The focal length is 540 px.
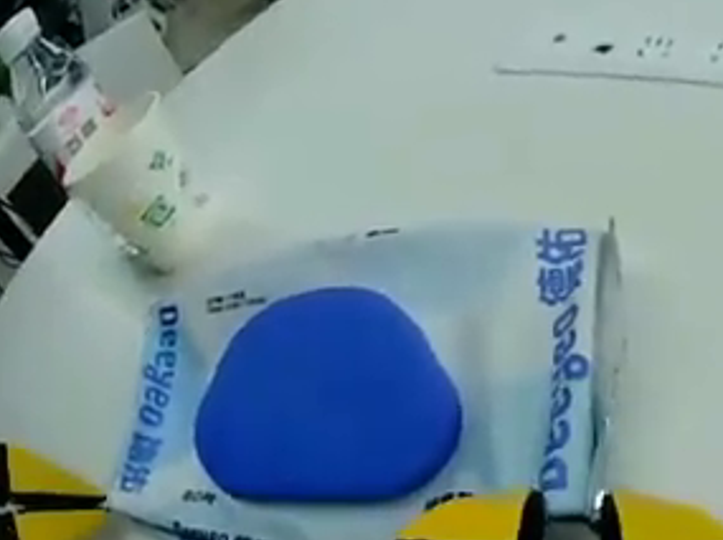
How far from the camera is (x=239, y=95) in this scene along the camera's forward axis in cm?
46.5

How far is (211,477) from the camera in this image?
19.5 centimetres

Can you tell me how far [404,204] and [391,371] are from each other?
0.335ft

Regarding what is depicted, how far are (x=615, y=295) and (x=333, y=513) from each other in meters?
0.12

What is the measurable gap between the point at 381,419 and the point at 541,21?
0.29 m

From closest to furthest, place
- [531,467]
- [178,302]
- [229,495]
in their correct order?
[531,467]
[229,495]
[178,302]

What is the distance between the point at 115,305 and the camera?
0.33m

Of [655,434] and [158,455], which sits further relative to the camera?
[158,455]

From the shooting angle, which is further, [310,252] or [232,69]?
[232,69]

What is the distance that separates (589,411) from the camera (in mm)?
132

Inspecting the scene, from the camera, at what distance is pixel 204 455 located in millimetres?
201

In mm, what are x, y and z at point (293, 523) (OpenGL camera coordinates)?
(-29, -83, -168)

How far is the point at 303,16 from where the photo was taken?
1.828 feet

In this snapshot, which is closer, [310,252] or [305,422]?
[305,422]

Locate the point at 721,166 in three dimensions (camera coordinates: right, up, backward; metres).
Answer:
(0.143, 0.043, -0.179)

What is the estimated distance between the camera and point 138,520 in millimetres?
209

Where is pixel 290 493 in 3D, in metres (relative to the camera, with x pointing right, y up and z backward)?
(-0.028, -0.073, -0.170)

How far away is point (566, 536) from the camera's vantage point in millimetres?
129

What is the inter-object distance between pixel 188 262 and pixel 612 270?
0.803 ft

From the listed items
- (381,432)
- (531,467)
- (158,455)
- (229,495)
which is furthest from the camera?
(158,455)

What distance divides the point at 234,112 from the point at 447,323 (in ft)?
1.10

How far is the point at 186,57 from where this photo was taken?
3.43 metres
